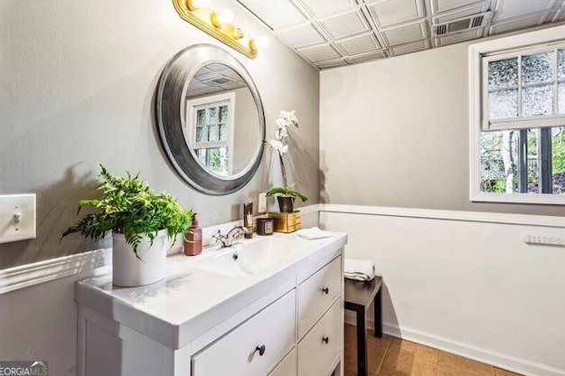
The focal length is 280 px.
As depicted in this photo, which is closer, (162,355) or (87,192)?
(162,355)

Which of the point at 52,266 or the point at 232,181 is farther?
the point at 232,181

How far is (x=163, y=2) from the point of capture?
121cm

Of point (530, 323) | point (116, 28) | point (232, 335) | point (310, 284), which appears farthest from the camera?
point (530, 323)

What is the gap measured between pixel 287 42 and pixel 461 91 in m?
1.29

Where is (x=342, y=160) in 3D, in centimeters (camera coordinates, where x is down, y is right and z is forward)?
(-24, 52, 248)

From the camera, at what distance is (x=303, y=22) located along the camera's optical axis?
1.79m

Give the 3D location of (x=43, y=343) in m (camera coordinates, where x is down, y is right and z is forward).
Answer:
(0.48, -0.73, 0.87)

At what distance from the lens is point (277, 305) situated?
41.4 inches

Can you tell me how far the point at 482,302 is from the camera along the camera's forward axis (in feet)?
6.52

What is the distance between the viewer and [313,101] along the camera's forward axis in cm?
247

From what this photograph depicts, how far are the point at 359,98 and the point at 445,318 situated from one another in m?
1.82

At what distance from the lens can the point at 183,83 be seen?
1.28 m

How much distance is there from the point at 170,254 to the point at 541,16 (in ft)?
8.14

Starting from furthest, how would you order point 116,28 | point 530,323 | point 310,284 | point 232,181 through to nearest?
point 530,323
point 232,181
point 310,284
point 116,28

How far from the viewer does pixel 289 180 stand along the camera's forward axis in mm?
2137

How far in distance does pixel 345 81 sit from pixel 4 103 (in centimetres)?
222

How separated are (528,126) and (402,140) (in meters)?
0.76

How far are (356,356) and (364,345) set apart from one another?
327 mm

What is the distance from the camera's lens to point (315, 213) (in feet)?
8.24

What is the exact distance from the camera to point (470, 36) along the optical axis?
76.6 inches

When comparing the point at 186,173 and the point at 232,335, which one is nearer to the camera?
the point at 232,335

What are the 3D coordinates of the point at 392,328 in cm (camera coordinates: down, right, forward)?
(112, 88, 228)
